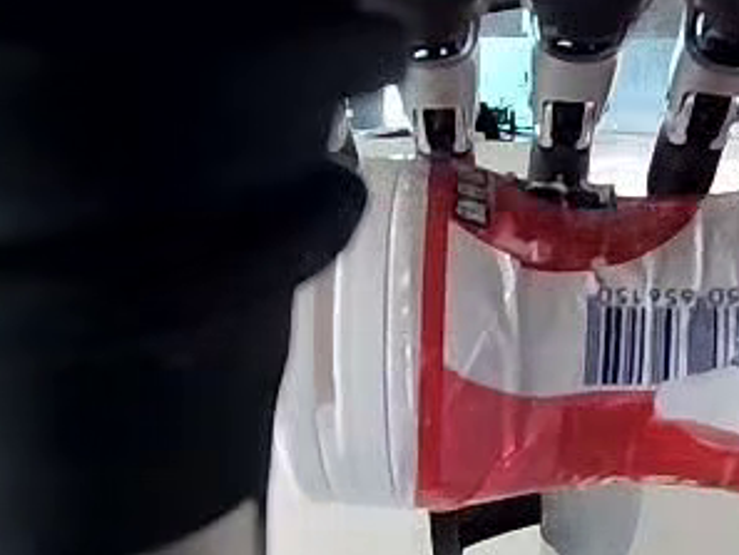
How far back from the lens is the red bottle at pixel column 633, row 344? Give it in inches. Leave out the unit.
Answer: 5.3
How far back from the lens is the point at column 546, row 314? Give it in inches. Leave out the unit.
Answer: 5.3
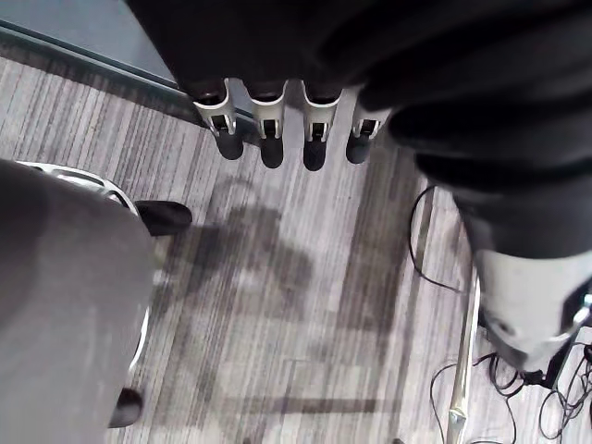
How far back from the lens is the grey floor at pixel column 305, row 305? Give it in inches. Leave out the unit.
Answer: 26.0
How far back from the lens is the point at column 403, row 238? Give it in inches. Leave out the unit.
Answer: 29.8
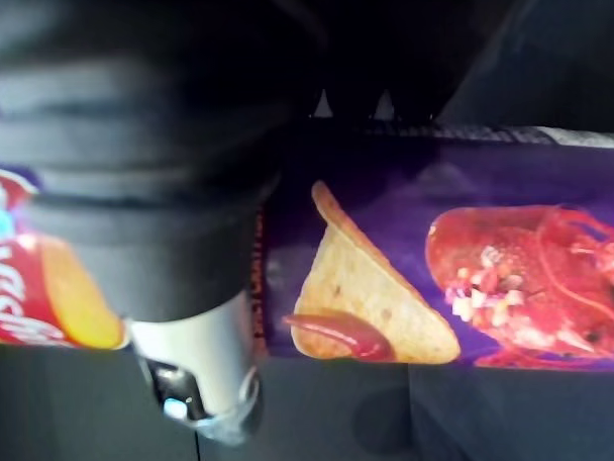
How far back from the lens is the point at column 384, row 258? Give it in inches. Leave out the unit.
Answer: 3.1
How far back from the lens is the point at column 524, row 321? Give it in inches. Leave out the unit.
Answer: 3.1
